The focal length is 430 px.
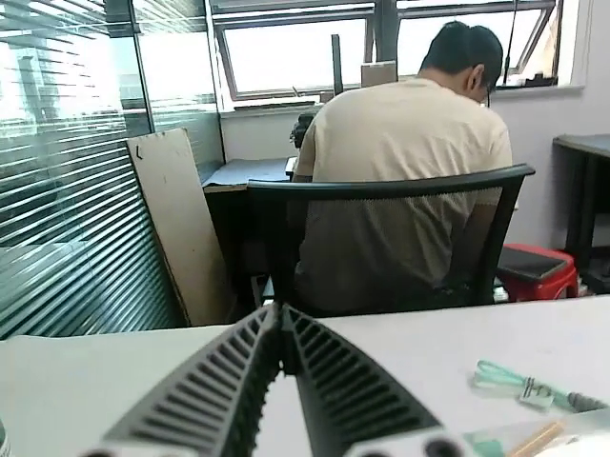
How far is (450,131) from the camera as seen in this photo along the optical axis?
0.848 metres

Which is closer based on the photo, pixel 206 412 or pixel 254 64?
pixel 206 412

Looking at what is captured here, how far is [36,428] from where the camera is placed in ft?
1.566

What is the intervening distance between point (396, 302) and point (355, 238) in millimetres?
177

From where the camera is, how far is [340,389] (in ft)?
0.311

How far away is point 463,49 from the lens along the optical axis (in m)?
1.054

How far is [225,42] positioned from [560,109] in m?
1.804

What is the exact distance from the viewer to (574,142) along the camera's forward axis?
7.055 feet

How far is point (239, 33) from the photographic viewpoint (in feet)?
7.616

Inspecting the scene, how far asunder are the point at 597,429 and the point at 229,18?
7.856 feet

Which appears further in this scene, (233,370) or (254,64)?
(254,64)

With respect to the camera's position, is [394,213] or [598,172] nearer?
[394,213]

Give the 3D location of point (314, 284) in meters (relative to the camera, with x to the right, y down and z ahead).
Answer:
(0.020, 0.122, 0.915)

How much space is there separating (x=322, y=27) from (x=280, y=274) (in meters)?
1.815

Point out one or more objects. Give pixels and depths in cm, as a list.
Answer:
- strap (519, 385): 42.9 cm
- black office chair (381, 238): 81.7 cm

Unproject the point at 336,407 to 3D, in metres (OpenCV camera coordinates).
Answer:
(0.007, 0.038, 0.091)

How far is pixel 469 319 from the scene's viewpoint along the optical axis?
541 millimetres

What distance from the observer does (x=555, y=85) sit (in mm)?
2301
